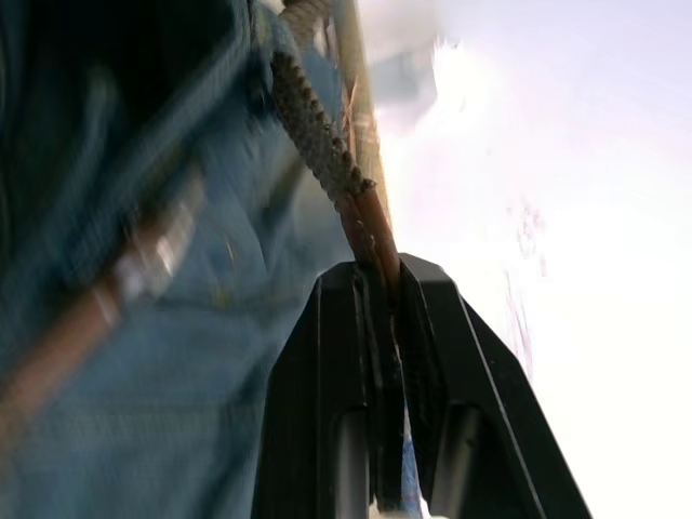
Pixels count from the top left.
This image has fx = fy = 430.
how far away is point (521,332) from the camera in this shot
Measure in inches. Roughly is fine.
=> 23 inches.
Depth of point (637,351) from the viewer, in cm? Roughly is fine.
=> 55 centimeters.
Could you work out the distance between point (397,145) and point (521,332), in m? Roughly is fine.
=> 0.33 meters.
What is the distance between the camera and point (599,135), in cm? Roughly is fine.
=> 57 centimeters.
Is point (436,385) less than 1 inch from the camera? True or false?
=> False.
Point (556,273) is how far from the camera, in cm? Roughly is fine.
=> 58 centimeters.
